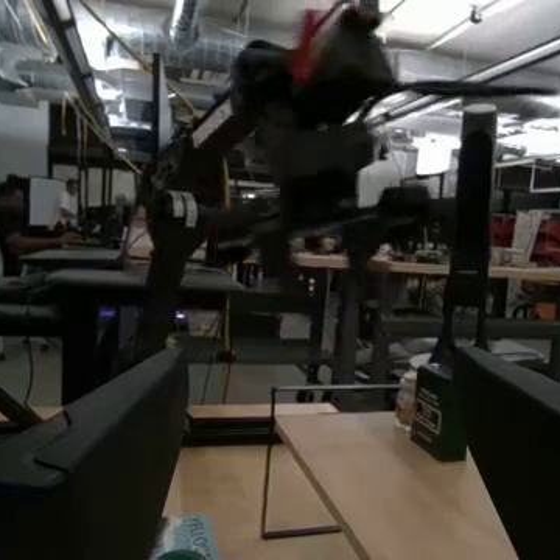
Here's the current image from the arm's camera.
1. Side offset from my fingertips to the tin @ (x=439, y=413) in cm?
14.6 cm to the right
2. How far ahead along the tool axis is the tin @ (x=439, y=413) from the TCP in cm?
about 30.6 cm
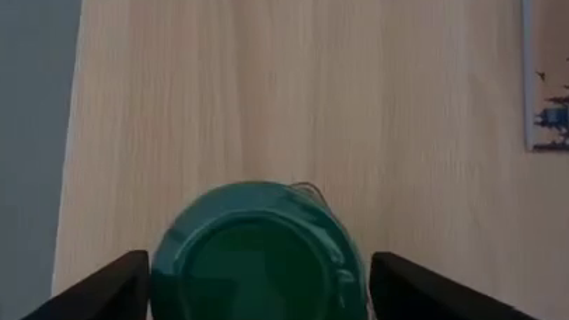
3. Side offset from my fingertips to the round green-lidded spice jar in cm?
0.3 cm to the left
